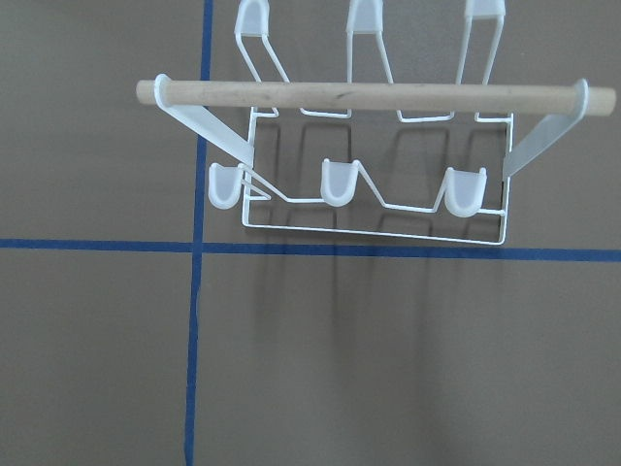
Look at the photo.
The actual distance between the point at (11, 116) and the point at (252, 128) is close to 27.7 centimetres.
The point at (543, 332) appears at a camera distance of 36.8 centimetres.
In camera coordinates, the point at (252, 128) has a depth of 42.0 centimetres.
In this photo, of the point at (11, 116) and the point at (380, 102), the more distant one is the point at (11, 116).
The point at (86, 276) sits 45.3 centimetres from the camera.
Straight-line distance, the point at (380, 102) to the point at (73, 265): 37.2 centimetres.
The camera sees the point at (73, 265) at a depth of 45.7 centimetres.
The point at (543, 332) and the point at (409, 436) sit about 14.2 centimetres from each other.
